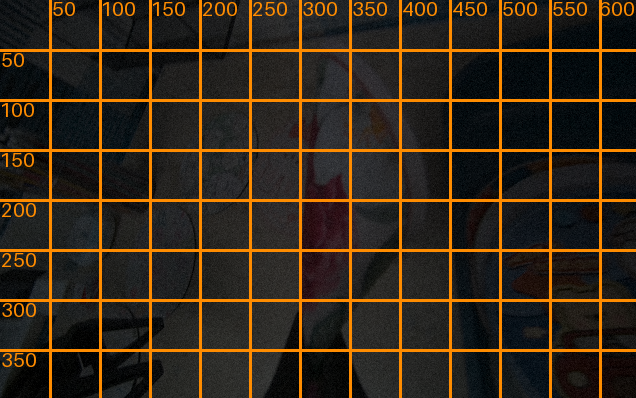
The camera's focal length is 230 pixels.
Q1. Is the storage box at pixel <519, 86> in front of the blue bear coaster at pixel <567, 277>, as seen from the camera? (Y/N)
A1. N

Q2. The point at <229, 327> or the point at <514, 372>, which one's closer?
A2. Going with the point at <514, 372>.

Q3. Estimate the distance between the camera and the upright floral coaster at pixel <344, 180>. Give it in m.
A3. About 0.070 metres.

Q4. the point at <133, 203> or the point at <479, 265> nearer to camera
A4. The point at <479, 265>, it seems.

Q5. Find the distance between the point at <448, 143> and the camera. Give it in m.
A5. Depth: 0.190 metres.

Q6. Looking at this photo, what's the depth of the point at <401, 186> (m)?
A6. Looks like 0.066 metres.

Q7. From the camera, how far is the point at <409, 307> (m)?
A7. It's about 0.238 metres away.

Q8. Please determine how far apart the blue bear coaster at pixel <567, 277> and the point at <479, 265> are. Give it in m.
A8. They're about 0.055 metres apart.

